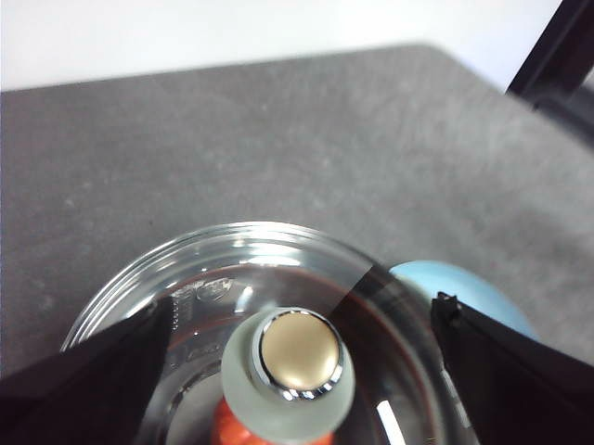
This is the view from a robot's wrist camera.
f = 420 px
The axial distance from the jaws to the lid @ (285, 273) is 178mm.
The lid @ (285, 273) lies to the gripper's left.
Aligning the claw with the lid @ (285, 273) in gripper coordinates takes 14mm to the left and 80mm down.
